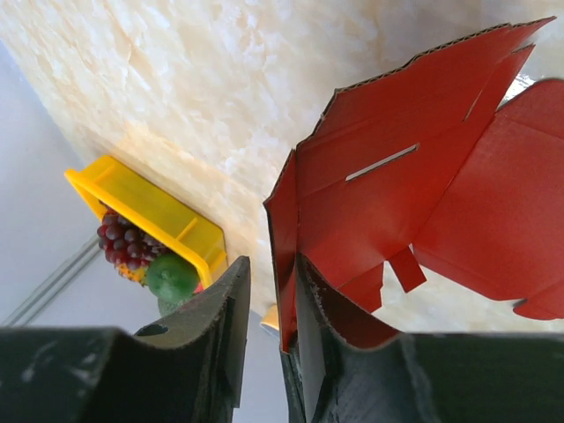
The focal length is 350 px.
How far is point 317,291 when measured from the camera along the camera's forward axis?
0.330 ft

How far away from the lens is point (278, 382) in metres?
0.718

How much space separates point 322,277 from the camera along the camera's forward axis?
11.4cm

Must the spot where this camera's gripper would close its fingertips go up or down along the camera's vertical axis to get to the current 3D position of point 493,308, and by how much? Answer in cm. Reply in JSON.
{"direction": "down", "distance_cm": 5.1}

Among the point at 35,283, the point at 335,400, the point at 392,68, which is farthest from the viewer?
the point at 35,283

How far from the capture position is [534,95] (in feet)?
0.450

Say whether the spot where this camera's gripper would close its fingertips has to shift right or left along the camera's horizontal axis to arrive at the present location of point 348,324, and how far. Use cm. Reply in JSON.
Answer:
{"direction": "right", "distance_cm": 1.9}

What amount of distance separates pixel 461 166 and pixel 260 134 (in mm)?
143

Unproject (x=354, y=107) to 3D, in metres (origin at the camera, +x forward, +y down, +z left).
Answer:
(0.105, -0.033, -0.022)

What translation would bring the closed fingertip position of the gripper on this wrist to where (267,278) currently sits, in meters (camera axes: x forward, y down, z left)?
(0.367, 0.075, 0.018)

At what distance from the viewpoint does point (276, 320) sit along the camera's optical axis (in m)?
0.565

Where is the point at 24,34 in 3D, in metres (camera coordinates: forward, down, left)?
(0.366, -0.192, 0.276)

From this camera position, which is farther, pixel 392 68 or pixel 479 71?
pixel 392 68

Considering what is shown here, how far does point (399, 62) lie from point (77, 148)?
1.903ft

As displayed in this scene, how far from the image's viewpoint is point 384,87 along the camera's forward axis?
104 millimetres

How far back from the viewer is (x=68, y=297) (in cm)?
75.4

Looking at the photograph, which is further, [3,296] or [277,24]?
[3,296]

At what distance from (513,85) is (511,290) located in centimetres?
14.5

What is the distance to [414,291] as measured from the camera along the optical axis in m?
0.304

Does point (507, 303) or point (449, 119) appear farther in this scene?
point (507, 303)

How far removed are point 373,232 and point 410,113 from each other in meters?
0.075

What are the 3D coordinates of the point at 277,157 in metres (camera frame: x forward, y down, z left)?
(0.272, -0.045, 0.004)

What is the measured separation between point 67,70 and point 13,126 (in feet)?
0.649

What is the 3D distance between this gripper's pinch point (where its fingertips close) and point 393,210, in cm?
6.9

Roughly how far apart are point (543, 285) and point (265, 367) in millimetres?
623

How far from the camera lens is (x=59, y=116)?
50.8 centimetres

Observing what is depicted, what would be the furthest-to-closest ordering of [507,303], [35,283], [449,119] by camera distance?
1. [35,283]
2. [507,303]
3. [449,119]
